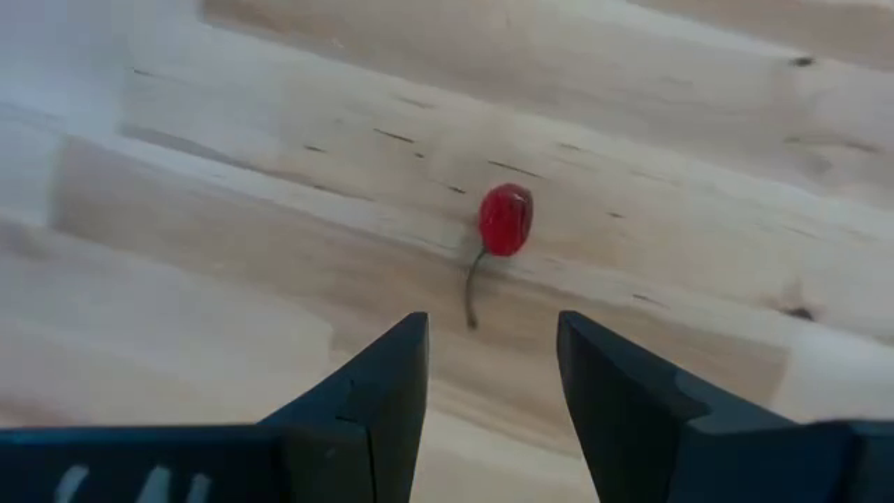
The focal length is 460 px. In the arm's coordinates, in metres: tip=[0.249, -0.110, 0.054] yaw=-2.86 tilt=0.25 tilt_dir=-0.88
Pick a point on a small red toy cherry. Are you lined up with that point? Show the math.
Small red toy cherry: pixel (504, 221)
Spot straight below the gripper: (500, 278)
Offset right in the image ≈ 0.002 m
Offset up in the image ≈ 0.023 m
Image right, in the arm's axes = (cos(yaw), sin(yaw)) = (cos(-2.86), sin(-2.86)) = (-0.961, -0.278)
Image up, in the arm's axes = (-sin(yaw), cos(yaw)) = (0.278, -0.961)
Move = offset right × image right + offset up × image up = 0.002 × (-0.961, -0.278) + 0.023 × (0.278, -0.961) = (0.004, -0.023) m
Goal = tip + move = (0.249, -0.110) + (0.004, -0.023) = (0.253, -0.133) m
Length of the move = √(0.004² + (-0.023)²) = 0.023 m
Lined up (within 0.02 m)? 0.023 ≥ 0.02, so no
